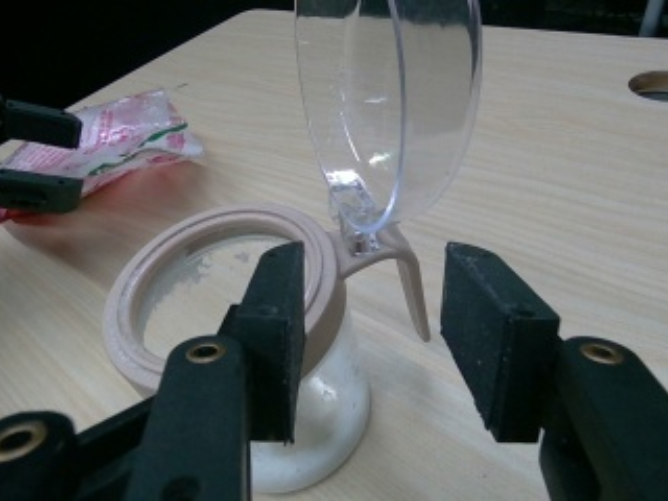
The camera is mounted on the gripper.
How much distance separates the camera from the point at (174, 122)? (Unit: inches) 13.0 in, roughly.
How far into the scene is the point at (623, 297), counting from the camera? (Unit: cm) About 22.1 cm.
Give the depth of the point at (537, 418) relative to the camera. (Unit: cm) The depth is 7.6 cm.
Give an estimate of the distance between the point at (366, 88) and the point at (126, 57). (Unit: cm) About 82.2 cm, straight-line.
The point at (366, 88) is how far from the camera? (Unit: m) 0.145 m.
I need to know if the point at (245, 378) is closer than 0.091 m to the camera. yes
